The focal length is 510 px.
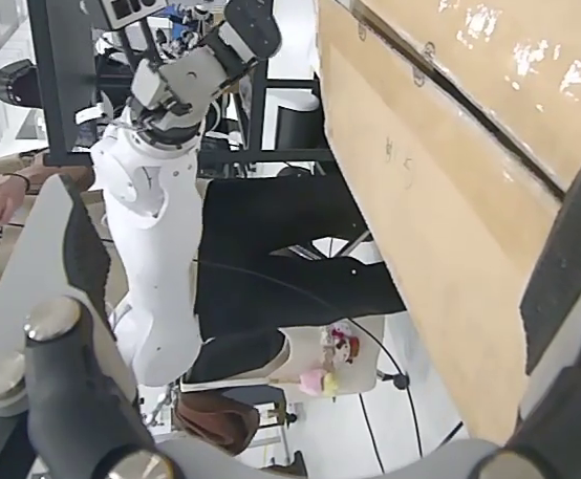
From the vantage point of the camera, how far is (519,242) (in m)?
0.146

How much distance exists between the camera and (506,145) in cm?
14.1

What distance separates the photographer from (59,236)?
10.2cm

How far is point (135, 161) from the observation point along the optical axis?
54.1 centimetres

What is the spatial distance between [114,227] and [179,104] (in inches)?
9.25

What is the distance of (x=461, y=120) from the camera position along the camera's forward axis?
0.528 feet

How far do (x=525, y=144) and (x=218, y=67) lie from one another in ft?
1.165

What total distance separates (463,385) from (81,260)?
0.150 m

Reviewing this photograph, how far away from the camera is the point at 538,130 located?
123 mm

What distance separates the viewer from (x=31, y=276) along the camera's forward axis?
9.8 centimetres

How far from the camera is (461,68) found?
0.507 feet

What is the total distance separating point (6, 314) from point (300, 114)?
151.7cm

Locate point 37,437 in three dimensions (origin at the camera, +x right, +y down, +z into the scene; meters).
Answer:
(-0.032, 0.025, 0.076)

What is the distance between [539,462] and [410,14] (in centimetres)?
17.0

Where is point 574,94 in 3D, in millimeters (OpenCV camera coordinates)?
(67, -32, 109)

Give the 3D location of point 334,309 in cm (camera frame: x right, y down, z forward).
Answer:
(8.2, 13.1, 98.3)

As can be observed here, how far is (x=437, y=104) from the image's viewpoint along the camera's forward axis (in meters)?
0.176

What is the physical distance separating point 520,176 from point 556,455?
3.54 inches
